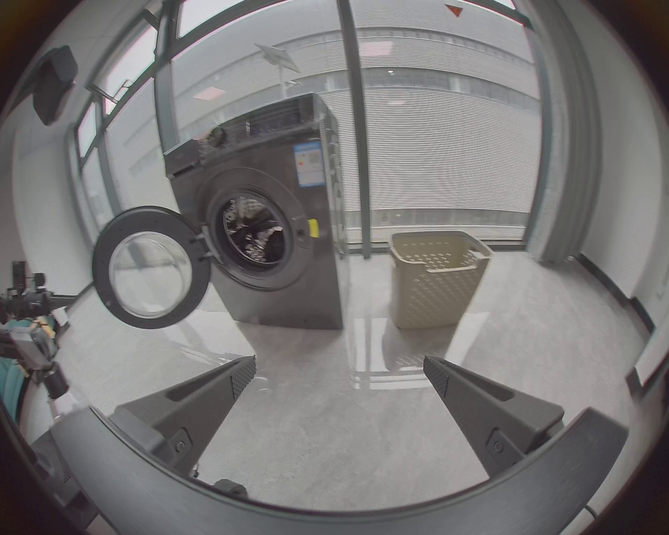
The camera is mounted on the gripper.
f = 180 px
- Please tell me the depth of the spot at (x=294, y=327) as seen from the camera.
- 31.2 inches
- How far away from the viewer does the spot at (x=480, y=249) sit?
- 23.6 inches
- What's the depth to the spot at (x=360, y=110)?
- 30.5 inches
- camera to the spot at (x=286, y=202) distance pls
- 19.1 inches
- What is the depth value of the spot at (x=308, y=136)?
- 14.8 inches
- Less than 70 inches between the lens and the spot at (x=429, y=186)? (yes/no)
- yes
- Please report the distance between the lens and the spot at (x=472, y=340).
- 24.2 inches
